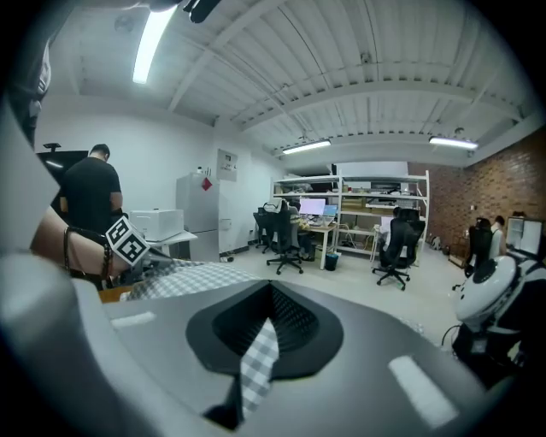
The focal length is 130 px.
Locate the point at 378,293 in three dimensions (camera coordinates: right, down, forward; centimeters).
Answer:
(143.3, 102.0, 132.3)

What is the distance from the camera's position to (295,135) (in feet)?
9.88

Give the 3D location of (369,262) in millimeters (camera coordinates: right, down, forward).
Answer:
(2043, 926, 2308)

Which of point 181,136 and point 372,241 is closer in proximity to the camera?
point 181,136

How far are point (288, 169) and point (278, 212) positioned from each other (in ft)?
10.54

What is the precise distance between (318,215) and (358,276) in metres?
1.46

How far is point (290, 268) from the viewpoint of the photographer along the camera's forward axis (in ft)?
7.25

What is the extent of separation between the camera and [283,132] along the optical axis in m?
2.92

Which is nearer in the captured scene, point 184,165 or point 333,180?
point 184,165

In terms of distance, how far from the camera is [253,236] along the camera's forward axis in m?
3.46

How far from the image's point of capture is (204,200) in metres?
1.75

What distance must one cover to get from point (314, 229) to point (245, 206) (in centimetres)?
166.6

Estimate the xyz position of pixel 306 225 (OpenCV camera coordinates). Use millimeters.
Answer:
(547, 113, 2090)

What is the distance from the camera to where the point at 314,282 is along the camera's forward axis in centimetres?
174.8

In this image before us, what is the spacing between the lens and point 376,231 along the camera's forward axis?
227.3cm

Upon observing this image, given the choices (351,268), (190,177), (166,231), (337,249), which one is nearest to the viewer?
(166,231)

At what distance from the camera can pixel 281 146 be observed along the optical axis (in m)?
3.69

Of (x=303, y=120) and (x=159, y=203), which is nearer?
(x=159, y=203)

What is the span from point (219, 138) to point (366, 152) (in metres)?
3.62

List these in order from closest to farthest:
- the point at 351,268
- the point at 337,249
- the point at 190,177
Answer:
the point at 190,177 → the point at 351,268 → the point at 337,249

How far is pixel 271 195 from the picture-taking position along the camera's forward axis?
391.4cm

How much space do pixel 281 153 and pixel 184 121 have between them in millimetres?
2825

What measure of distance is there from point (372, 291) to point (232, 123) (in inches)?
156.56
